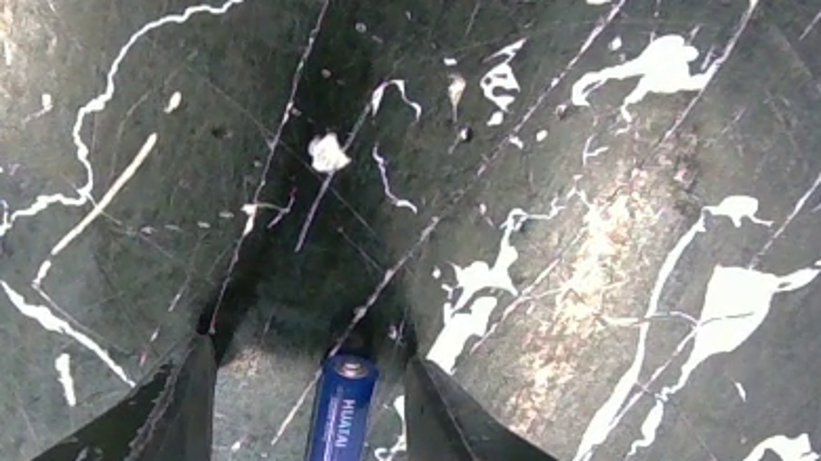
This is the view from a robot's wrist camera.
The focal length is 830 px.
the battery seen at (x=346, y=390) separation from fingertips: 0.5 centimeters
